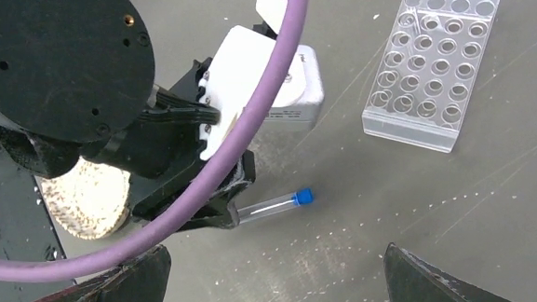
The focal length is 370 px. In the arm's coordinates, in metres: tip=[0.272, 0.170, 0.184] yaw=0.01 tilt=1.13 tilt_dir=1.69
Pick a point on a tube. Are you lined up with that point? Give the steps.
Tube: pixel (133, 245)
Spot straight below the gripper: (326, 278)
Offset right in the image ≈ -0.039 m
Offset up in the image ≈ 0.000 m
Image right, in the arm's axes = (cos(yaw), sin(yaw)) = (cos(0.01), sin(0.01)) = (1.000, 0.010)
Image up, in the arm's axes = (-sin(yaw), cos(yaw)) = (-0.010, 1.000)
Move = offset right × image right + offset up × image up = -0.039 × (1.000, 0.010) + 0.000 × (-0.010, 1.000) = (-0.039, 0.000) m
New position = tip + move = (0.272, 0.170) + (-0.039, 0.000) = (0.233, 0.170) m
Length of the move = √((-0.039)² + 0.000²) = 0.039 m
Lined up (within 0.02 m)? 0.039 ≥ 0.02, so no
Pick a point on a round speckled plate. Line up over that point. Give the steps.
Round speckled plate: pixel (86, 199)
Spot straight below the gripper: (326, 278)
Offset right in the image ≈ -0.254 m
Offset up in the image ≈ 0.086 m
Image right, in the arm's axes = (cos(yaw), sin(yaw)) = (cos(0.01), sin(0.01)) = (1.000, 0.010)
Image up, in the arm's axes = (-sin(yaw), cos(yaw)) = (-0.010, 1.000)
Move = offset right × image right + offset up × image up = -0.254 × (1.000, 0.010) + 0.086 × (-0.010, 1.000) = (-0.255, 0.083) m
New position = tip + move = (0.272, 0.170) + (-0.255, 0.083) = (0.017, 0.253) m
Length of the move = √((-0.255)² + 0.083²) = 0.268 m
Lined up before moving (within 0.02 m)? 0.268 ≥ 0.02, so no
